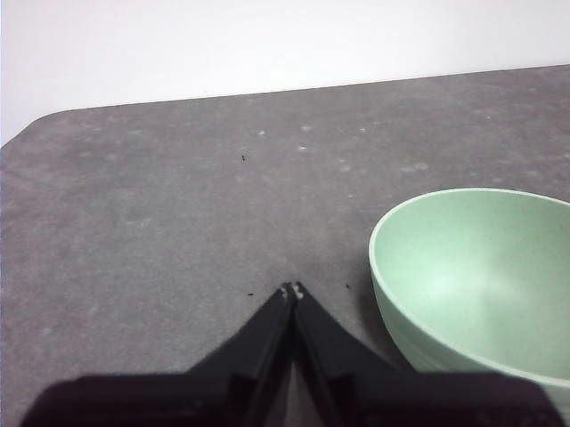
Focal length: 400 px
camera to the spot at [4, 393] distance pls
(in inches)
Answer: About 9.6 inches.
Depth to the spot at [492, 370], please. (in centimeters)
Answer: Looks like 15.7 centimeters.
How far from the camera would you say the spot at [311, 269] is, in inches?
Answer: Roughly 12.8 inches from the viewpoint.
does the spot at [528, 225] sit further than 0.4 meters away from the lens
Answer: no
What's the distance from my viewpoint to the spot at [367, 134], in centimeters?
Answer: Roughly 55.6 centimeters from the viewpoint.
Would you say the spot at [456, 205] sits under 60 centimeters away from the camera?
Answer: yes
